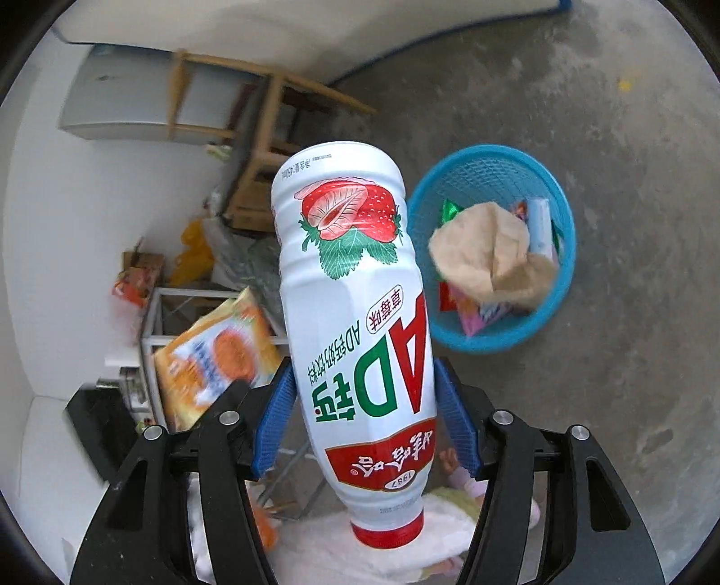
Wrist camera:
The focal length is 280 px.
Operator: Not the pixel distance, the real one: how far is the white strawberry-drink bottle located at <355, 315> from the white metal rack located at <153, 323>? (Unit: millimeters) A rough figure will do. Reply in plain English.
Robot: Around 1415 mm, point to point.
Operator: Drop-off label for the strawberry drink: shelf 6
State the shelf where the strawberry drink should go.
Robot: shelf 6
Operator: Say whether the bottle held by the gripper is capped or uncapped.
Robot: capped
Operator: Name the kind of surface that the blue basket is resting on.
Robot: a bare grey concrete floor
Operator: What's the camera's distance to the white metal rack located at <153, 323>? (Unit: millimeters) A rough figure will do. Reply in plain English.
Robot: It's roughly 1051 mm from the lens.
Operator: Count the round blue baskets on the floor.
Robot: There is one round blue basket.
